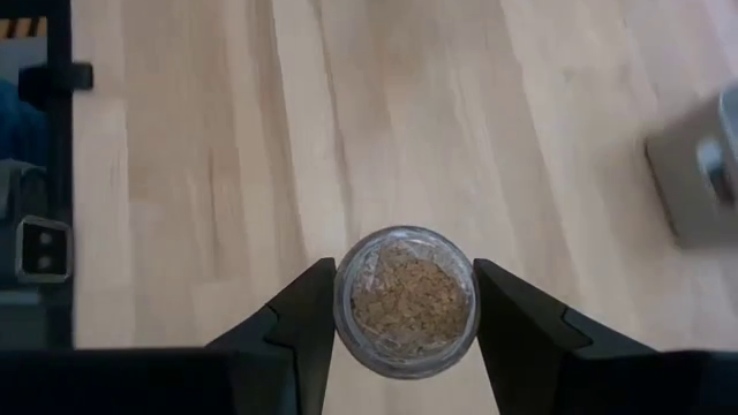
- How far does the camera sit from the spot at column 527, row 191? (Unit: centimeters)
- about 34.9 centimeters
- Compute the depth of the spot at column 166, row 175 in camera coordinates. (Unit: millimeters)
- about 322 millimeters
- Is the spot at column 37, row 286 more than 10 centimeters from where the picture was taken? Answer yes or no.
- yes
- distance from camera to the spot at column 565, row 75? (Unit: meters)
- about 0.383 meters
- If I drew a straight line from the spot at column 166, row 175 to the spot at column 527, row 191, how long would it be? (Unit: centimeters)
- about 32.6 centimeters
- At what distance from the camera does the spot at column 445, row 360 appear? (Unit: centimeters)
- about 8.9 centimeters
